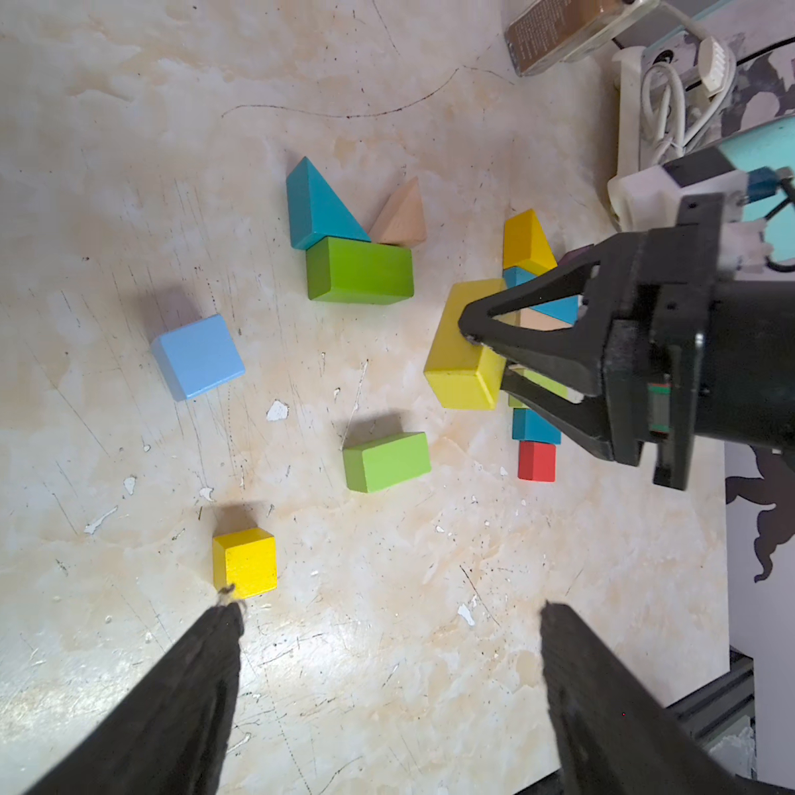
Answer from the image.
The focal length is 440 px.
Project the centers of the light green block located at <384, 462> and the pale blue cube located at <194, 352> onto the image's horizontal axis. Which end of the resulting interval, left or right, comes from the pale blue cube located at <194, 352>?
left

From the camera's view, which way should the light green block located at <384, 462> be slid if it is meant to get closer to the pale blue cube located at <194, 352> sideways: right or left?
left

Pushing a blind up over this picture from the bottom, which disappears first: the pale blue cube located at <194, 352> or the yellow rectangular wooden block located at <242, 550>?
the yellow rectangular wooden block

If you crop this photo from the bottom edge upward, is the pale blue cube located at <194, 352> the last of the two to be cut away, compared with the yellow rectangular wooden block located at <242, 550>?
yes

